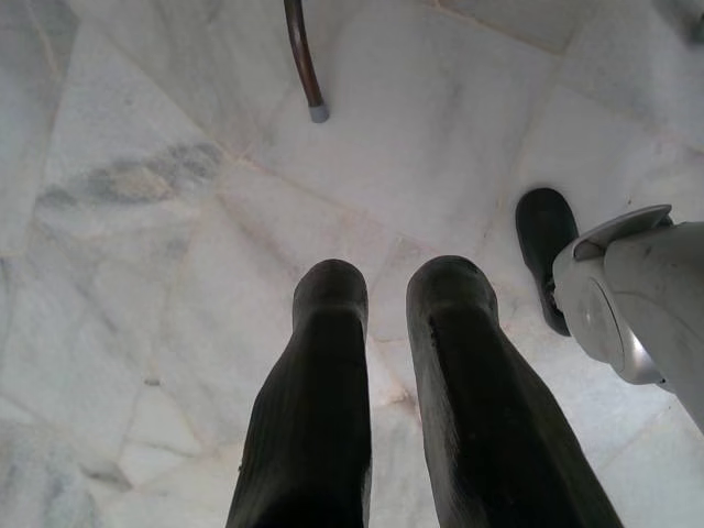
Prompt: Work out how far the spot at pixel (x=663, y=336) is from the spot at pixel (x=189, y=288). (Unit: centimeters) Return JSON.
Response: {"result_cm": 65.2}

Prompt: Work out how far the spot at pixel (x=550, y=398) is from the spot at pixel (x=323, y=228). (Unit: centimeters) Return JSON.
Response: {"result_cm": 57.9}

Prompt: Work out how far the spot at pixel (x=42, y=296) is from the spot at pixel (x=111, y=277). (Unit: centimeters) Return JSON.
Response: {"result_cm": 16.5}

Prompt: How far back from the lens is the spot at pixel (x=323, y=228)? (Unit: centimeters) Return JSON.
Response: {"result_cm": 64.2}

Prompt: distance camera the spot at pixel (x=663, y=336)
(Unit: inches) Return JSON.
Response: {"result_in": 7.9}

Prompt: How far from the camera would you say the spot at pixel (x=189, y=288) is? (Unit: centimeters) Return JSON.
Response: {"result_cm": 71.5}

